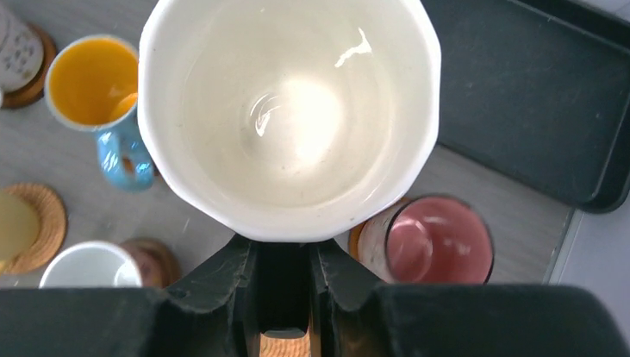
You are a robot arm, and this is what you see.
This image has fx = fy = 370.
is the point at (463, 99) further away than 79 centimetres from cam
no
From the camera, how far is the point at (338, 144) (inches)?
That's 4.9 inches.
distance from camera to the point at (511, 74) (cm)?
Close to 46.7 centimetres.
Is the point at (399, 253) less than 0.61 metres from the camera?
yes
